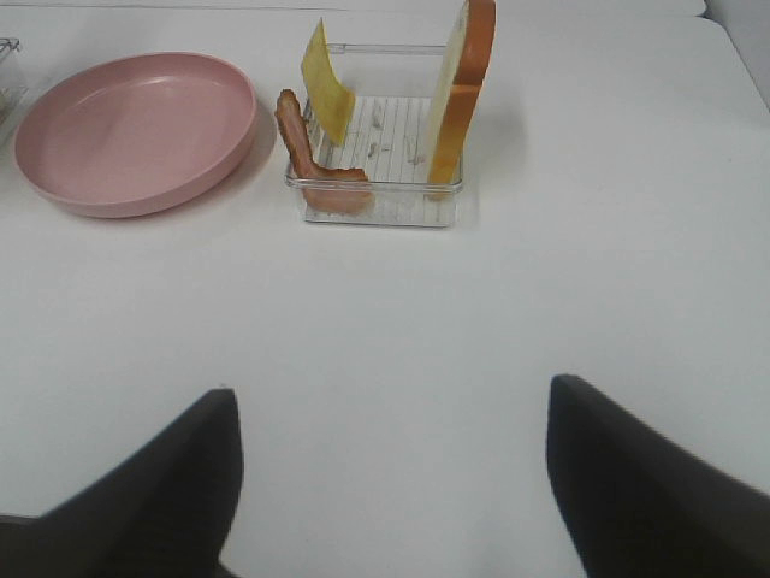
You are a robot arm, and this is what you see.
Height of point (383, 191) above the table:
0.035m
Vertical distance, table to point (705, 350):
0.000m
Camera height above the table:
0.349m
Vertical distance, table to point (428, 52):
0.043m
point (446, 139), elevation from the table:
0.063m
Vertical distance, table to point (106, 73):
0.022m
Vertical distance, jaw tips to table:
0.236m
